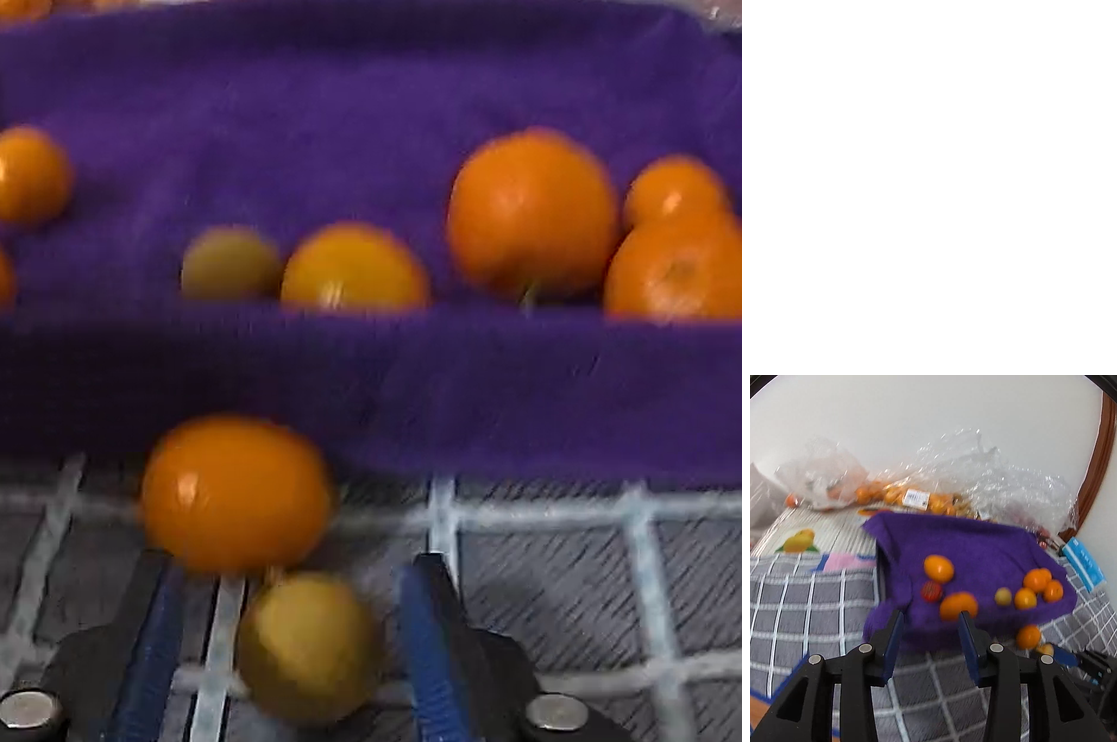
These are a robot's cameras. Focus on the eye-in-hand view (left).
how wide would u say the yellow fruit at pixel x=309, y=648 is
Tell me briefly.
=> Something like 0.025 meters.
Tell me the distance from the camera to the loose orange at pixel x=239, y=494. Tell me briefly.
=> Looks like 0.130 meters.
